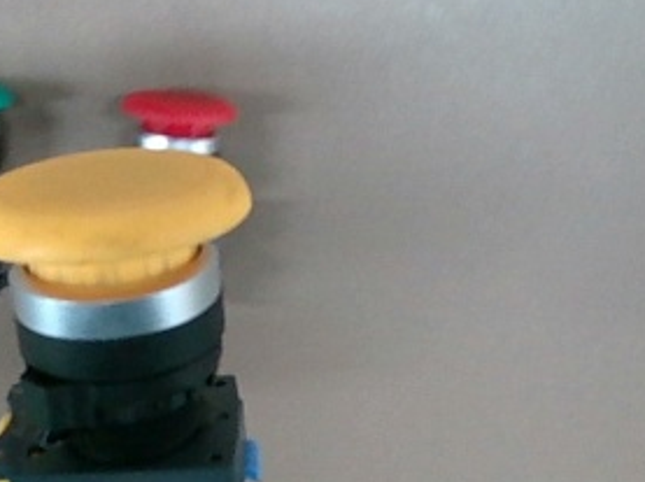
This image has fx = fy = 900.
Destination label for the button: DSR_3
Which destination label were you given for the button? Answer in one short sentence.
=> The destination label for the button is DSR_3.
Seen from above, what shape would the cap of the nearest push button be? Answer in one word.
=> Round
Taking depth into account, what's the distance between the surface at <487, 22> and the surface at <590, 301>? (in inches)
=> 4.3
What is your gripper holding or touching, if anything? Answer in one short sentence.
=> No gripper is visible in the photo, so I can't see it holding or touching anything.
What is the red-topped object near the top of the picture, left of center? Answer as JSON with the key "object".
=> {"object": "push button"}
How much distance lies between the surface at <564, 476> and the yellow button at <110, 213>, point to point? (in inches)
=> 11.2
